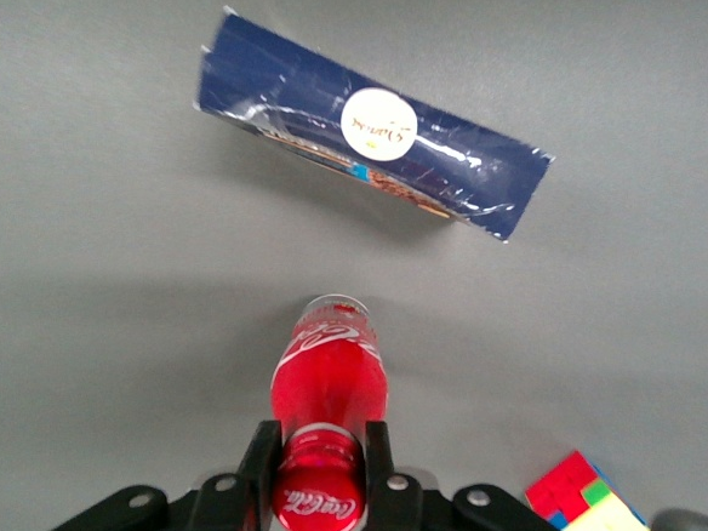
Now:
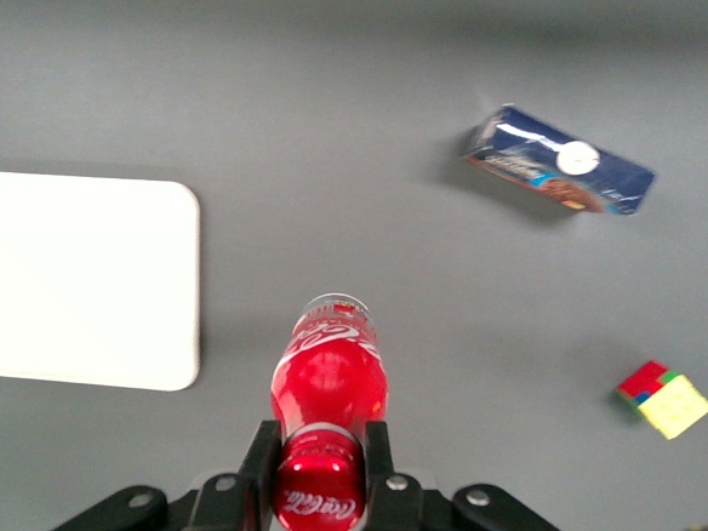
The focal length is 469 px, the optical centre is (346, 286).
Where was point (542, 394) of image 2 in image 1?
hidden
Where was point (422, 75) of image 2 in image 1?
out of view
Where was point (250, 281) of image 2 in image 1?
out of view
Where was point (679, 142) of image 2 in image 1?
[615, 99]
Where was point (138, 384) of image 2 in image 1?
out of view
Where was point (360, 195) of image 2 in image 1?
[88, 200]
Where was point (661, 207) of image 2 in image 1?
[588, 211]
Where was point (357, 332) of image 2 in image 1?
moved
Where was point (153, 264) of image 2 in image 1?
out of view
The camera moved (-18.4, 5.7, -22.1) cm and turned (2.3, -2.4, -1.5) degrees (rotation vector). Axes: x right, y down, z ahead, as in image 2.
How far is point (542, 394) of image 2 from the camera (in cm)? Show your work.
Match in image 1: hidden, so can't triangulate
Estimated depth: about 59.0 cm
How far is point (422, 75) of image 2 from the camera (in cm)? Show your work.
Match in image 1: out of view, so can't triangulate
Estimated depth: about 53.2 cm
